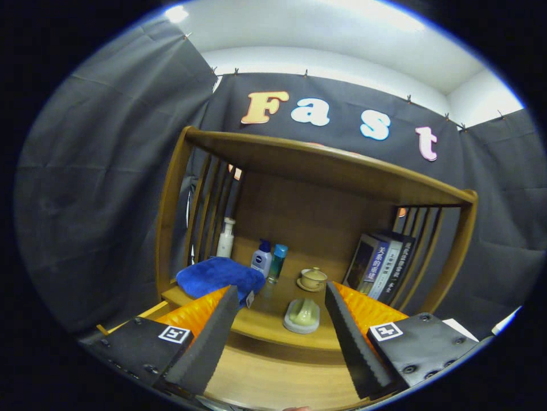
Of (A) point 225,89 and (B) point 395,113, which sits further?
(A) point 225,89

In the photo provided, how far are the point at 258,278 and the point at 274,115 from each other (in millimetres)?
1120

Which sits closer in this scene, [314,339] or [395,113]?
[314,339]

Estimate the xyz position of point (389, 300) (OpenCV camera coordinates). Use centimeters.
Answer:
(31.9, 29.9, 37.7)

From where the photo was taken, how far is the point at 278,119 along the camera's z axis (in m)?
1.098

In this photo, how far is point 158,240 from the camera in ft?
1.035

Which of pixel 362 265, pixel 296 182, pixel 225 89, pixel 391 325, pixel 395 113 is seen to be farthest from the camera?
pixel 225 89

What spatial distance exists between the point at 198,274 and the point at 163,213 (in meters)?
0.196

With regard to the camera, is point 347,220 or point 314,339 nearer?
point 314,339

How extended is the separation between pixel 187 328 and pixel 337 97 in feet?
4.601

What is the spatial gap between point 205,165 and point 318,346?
1.769ft

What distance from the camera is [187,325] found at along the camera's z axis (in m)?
0.077

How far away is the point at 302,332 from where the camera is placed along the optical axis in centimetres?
30.1

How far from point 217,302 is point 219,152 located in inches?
15.86

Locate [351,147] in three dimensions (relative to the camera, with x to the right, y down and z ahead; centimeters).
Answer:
(44.9, -39.3, 97.9)

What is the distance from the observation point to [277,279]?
23.80 inches

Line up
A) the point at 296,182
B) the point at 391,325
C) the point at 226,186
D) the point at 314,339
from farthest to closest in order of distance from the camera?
the point at 296,182 > the point at 226,186 > the point at 314,339 > the point at 391,325

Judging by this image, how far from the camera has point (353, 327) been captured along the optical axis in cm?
7.2

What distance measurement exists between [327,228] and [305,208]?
0.113 meters

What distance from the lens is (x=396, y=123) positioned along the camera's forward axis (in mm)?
913

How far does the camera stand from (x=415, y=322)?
0.176 feet

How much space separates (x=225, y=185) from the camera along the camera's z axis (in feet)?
1.881

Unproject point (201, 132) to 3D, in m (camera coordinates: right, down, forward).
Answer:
(-0.139, -0.161, 0.317)
